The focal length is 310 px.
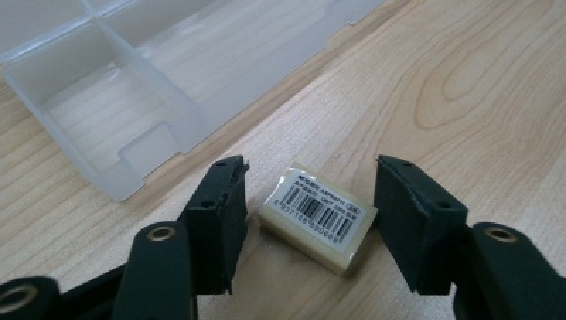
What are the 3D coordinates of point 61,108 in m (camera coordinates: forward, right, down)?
(0.133, -0.097, -0.023)

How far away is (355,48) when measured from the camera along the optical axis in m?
0.152

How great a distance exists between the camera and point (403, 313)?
94 millimetres

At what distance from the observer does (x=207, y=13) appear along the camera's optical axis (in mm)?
165

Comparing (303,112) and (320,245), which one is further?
(303,112)

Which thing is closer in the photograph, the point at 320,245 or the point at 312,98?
the point at 320,245

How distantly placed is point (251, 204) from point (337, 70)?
0.077 meters

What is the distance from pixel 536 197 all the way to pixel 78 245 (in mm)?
165

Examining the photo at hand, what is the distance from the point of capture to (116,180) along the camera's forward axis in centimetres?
10.4

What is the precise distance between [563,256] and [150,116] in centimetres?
16.2

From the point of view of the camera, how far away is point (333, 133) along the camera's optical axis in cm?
12.7

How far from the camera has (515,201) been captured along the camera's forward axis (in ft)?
0.368

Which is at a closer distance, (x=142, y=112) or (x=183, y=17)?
(x=142, y=112)

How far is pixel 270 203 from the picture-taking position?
9.8cm

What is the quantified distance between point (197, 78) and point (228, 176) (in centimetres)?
7.7

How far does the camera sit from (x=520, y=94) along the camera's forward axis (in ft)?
0.451

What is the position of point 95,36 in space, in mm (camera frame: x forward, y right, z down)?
(134, -83, -55)

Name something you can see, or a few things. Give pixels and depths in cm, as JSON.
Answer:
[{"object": "eraser", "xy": [319, 218], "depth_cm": 10.1}, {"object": "empty organizer box", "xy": [122, 84], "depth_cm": 14.0}]
